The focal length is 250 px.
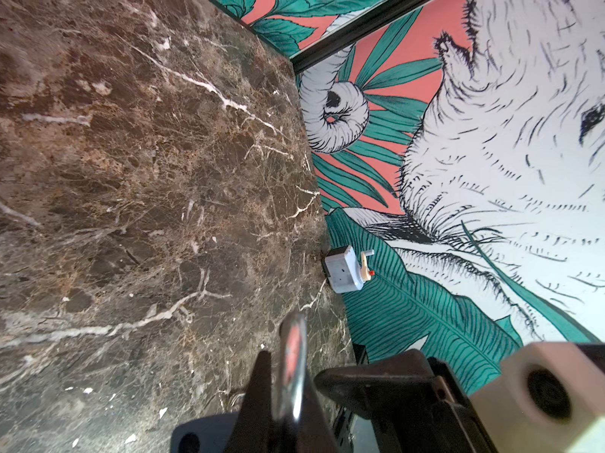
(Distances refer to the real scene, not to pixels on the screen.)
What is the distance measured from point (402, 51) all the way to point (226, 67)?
407mm

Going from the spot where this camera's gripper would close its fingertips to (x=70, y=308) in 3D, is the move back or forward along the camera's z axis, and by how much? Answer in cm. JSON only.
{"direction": "forward", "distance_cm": 7.7}

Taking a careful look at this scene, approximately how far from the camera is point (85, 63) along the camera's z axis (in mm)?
200

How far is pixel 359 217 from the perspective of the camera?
2.197 feet

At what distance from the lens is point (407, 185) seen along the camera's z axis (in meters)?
0.610

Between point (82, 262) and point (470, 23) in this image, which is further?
point (470, 23)

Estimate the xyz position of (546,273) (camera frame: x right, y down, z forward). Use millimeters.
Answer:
(458, 82, 535)

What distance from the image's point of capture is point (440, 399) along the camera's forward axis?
0.564 feet

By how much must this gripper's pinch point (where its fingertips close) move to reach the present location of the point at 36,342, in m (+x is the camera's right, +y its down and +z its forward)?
(-0.166, 0.024, 0.059)

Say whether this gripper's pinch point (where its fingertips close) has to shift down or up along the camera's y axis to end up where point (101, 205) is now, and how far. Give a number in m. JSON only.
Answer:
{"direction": "up", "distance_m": 0.064}

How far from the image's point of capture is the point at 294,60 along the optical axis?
2.109 ft

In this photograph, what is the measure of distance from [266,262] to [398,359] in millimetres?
243

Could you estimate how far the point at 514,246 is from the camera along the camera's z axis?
0.548m

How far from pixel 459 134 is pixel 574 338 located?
0.416 m

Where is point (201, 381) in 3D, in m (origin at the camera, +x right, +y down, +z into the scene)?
(-0.106, 0.151, 0.261)

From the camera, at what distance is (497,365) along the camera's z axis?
599mm

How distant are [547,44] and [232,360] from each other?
2.295 ft

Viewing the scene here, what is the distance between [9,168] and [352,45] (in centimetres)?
66.3

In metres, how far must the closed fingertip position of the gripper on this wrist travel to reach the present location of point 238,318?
0.244

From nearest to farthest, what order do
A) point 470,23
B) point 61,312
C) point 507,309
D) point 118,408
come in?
point 61,312, point 118,408, point 470,23, point 507,309

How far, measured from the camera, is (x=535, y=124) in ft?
1.649

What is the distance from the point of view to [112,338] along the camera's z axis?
19.3 centimetres

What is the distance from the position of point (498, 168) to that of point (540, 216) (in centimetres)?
10.9

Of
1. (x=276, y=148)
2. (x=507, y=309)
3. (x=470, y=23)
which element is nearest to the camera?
(x=276, y=148)

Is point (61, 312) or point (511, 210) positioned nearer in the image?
point (61, 312)

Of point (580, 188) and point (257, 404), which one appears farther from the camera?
point (580, 188)

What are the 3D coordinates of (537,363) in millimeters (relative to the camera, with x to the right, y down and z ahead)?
(106, 58, 129)
